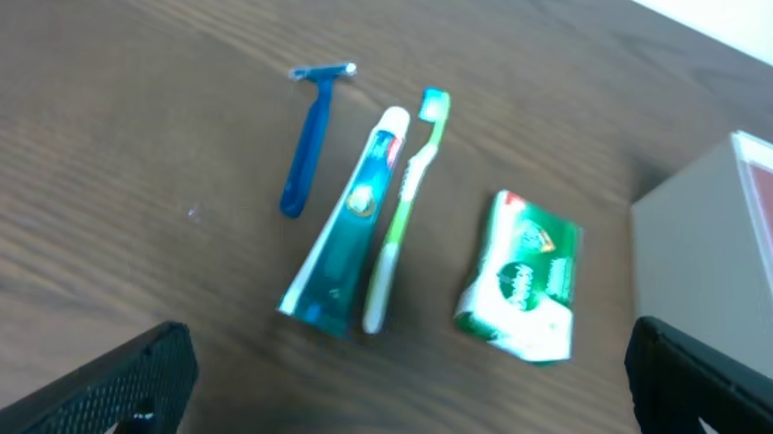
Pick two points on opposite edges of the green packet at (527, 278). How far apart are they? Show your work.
Physical size ≈ 5.4 cm
Opposite edges: (480, 262), (573, 295)
Size in pixels = √((573 − 480)² + (295 − 262)²) = 99 px
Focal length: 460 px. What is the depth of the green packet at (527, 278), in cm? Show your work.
Depth = focal length × physical size / size in pixels = 460 × 5.4 / 99 = 25.1 cm
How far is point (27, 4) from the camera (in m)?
0.28
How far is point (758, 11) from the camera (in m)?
0.54
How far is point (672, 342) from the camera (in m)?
0.08
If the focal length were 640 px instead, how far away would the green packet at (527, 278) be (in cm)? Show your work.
Depth = focal length × physical size / size in pixels = 640 × 5.4 / 99 = 34.9 cm
